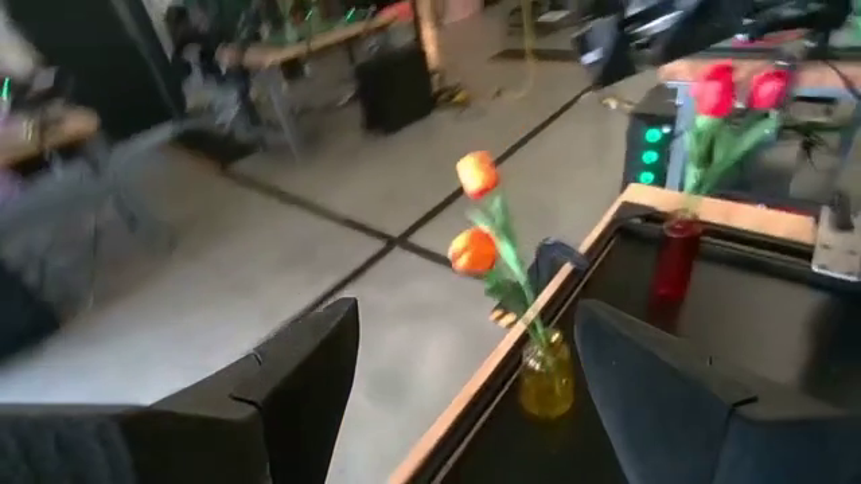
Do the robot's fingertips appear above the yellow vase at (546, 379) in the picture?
yes
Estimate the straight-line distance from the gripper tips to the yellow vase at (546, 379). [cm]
43.8
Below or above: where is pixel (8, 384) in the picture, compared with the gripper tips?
below
